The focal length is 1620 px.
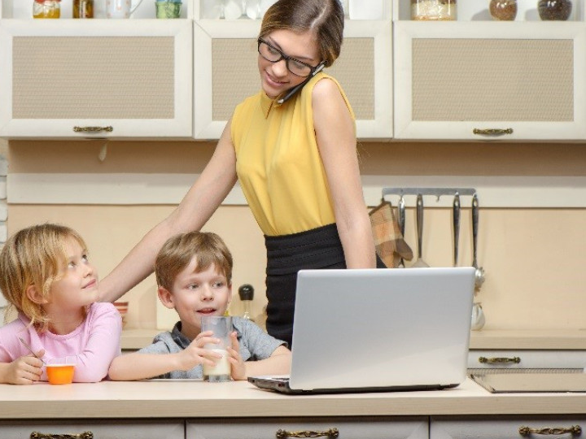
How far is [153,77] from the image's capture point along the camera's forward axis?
5356 millimetres

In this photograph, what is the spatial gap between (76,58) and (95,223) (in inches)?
29.9

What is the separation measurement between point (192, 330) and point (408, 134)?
7.56 feet

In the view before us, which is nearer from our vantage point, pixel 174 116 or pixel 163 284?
pixel 163 284

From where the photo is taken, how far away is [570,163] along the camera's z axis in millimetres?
5987

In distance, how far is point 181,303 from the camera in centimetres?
323

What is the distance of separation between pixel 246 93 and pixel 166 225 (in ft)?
5.81

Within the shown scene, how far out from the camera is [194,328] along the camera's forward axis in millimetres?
3219

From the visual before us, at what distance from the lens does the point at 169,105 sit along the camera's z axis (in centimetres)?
535

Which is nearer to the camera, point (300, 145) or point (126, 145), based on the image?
point (300, 145)

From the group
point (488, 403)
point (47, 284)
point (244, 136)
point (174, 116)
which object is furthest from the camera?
point (174, 116)

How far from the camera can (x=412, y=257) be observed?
5.73 meters

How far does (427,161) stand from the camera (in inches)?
234

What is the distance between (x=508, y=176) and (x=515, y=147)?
4.3 inches

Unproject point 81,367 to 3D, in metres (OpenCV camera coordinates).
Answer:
(-0.37, 0.26, 2.82)

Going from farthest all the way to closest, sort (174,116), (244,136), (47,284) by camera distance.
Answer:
(174,116) → (244,136) → (47,284)

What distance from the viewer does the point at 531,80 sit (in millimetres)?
5450

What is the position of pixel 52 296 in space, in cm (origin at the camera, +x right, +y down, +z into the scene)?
(-45, 14, 302)

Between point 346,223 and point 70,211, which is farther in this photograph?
point 70,211

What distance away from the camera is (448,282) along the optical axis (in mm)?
2486

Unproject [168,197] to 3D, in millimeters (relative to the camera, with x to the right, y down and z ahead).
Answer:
(-450, -81, 5876)

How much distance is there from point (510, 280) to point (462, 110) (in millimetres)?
845

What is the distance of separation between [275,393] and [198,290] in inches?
28.2
